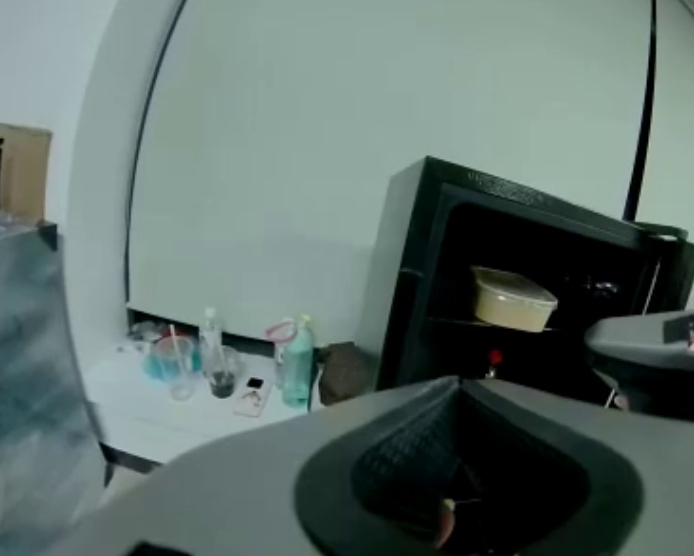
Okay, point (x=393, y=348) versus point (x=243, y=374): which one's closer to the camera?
Point (x=393, y=348) sits closer.

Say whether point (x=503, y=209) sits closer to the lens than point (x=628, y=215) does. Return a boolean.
true

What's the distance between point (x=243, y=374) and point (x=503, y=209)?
Best guess: 91.3 cm.

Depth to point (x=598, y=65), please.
It's 60.4 cm away.

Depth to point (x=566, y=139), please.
70.1 cm, roughly.

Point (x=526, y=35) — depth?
It's about 61.4 cm away.

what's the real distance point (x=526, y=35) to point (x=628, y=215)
Around 83.1 cm.

